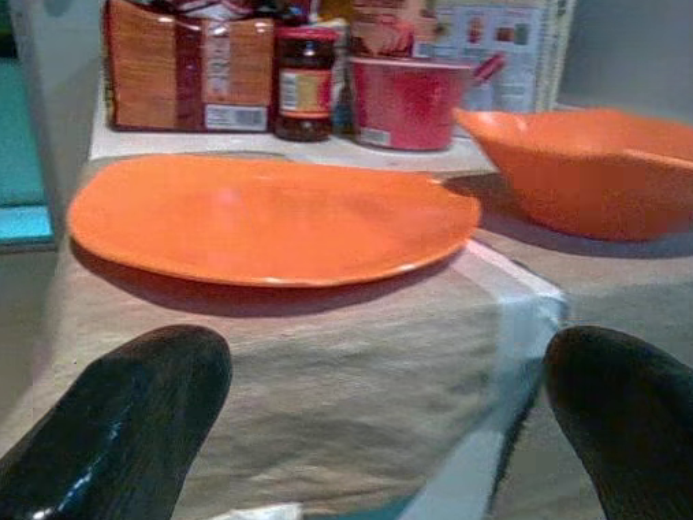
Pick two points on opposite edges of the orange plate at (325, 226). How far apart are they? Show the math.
Actual span ≈ 20.5 cm
Edges: (70, 212), (468, 234)
Span in pixels = √((468 - 70)² + (234 - 212)²) = 399 px
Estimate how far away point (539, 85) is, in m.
0.58
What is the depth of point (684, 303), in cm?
29.3
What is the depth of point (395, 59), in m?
0.52
